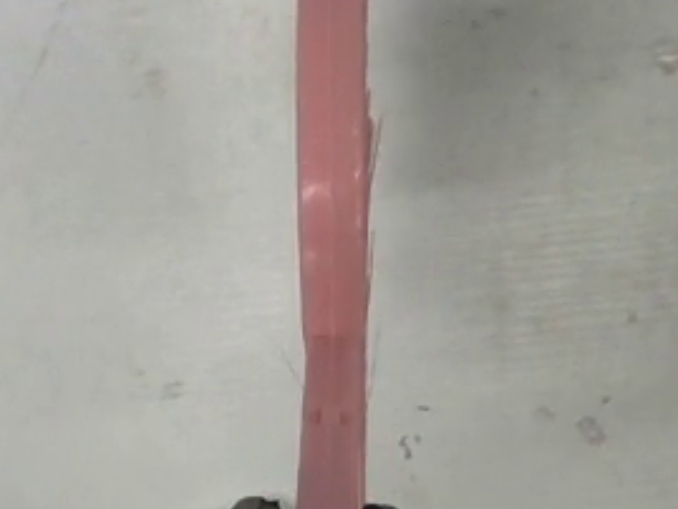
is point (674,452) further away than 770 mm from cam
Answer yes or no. No
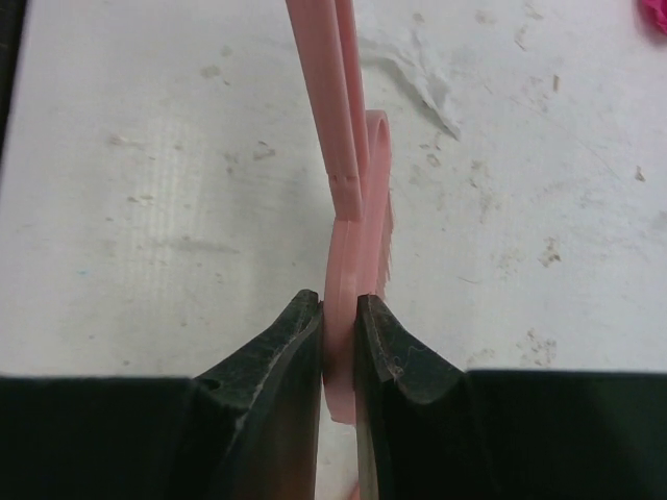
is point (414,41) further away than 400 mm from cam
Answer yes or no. No
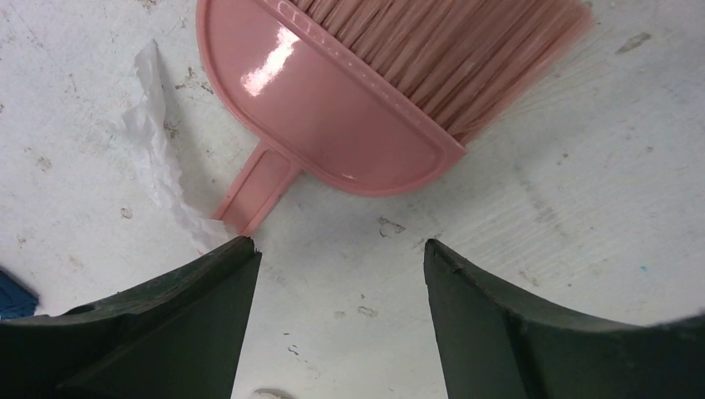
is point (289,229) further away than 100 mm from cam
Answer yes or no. Yes
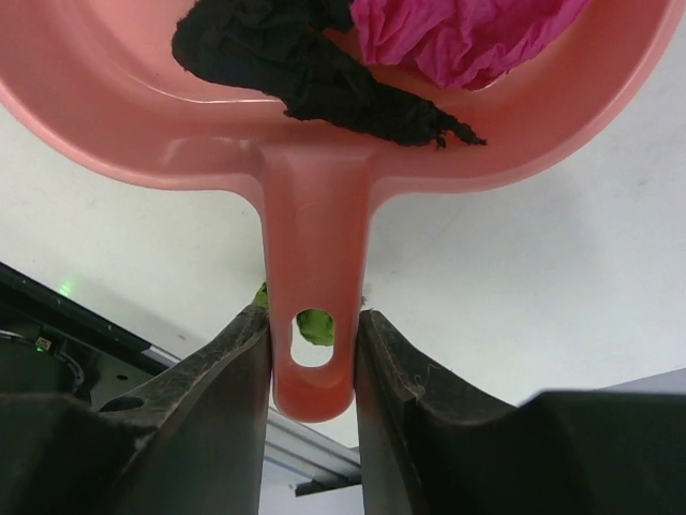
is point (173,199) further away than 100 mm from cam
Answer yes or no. Yes
